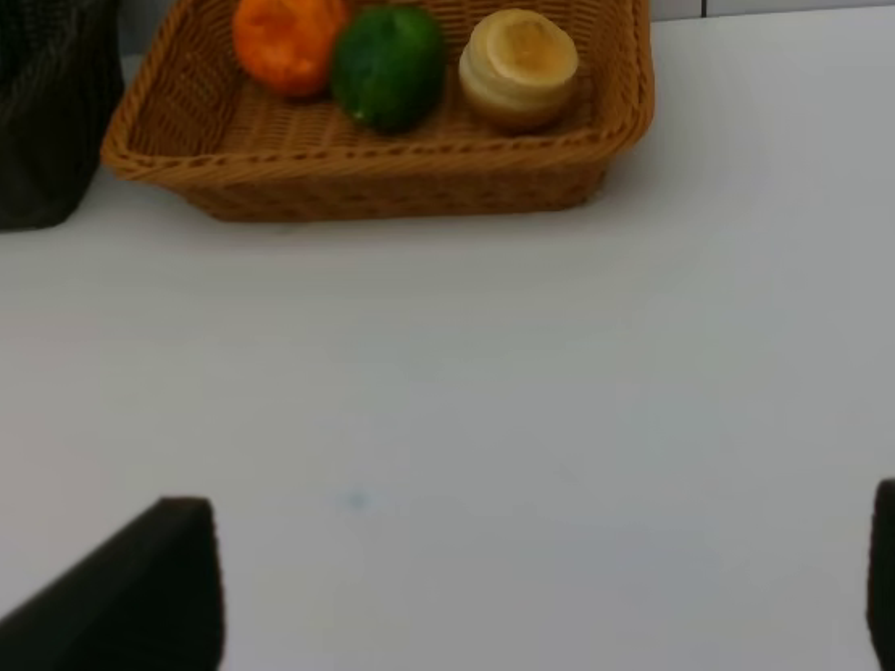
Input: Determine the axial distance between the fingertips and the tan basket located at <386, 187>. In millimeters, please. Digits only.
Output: 404
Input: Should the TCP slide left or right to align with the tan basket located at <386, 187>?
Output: left
